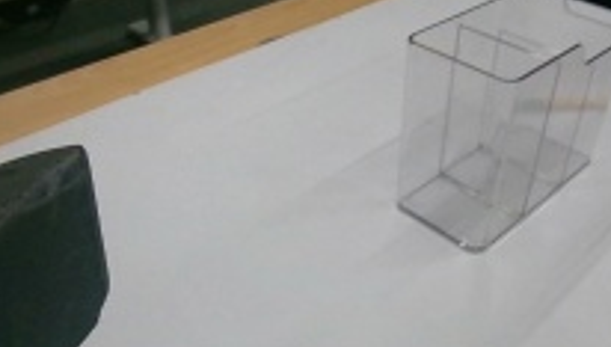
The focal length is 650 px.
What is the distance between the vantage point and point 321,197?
37.3cm

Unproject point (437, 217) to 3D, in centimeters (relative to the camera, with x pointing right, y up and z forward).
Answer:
(7.2, -2.4, 34.2)

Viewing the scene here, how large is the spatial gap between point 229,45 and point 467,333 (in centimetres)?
36.9

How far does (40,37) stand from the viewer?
82.21 inches

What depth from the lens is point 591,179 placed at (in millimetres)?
379

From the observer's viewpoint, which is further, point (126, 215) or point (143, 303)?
point (126, 215)

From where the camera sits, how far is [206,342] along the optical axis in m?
0.293

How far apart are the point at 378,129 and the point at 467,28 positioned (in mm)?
119

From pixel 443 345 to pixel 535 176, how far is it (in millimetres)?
110

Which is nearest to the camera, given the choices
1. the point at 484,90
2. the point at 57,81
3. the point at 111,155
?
the point at 484,90

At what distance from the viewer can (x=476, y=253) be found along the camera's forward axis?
1.083 ft

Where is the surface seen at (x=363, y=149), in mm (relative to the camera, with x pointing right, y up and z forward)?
(38, 15, 410)

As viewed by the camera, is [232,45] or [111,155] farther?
[232,45]

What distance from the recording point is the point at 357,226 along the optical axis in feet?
1.153

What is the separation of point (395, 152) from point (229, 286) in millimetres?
145

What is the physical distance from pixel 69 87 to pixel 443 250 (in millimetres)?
331

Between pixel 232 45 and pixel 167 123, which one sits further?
pixel 232 45

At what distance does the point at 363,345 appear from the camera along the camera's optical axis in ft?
0.938

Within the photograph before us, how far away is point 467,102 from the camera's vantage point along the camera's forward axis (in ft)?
0.957

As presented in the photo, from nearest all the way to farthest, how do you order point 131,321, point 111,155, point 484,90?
point 484,90
point 131,321
point 111,155

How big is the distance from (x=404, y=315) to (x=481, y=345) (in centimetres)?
3.8

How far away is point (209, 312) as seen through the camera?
1.007ft

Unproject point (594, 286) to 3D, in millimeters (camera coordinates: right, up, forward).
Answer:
(146, -57, 308)
